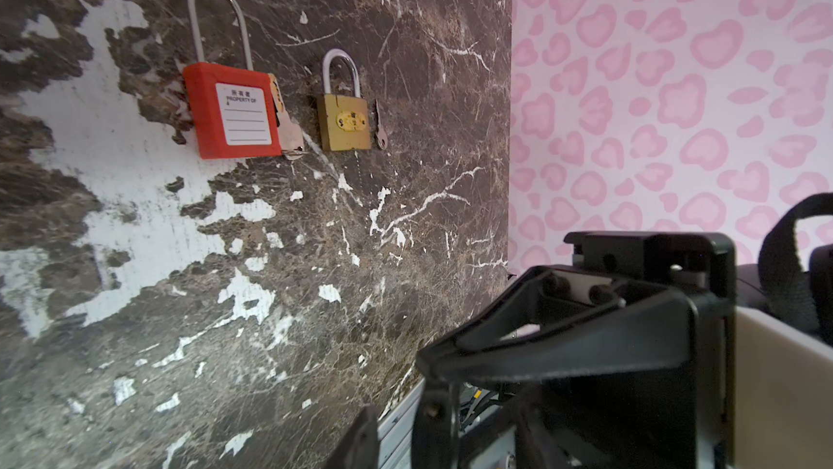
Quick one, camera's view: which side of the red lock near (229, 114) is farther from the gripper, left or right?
Left.
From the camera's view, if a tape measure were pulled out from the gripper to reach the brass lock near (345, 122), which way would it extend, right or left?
Left.
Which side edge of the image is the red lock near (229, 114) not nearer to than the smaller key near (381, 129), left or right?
Right.
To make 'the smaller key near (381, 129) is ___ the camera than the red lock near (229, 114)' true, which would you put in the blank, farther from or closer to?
Farther from.
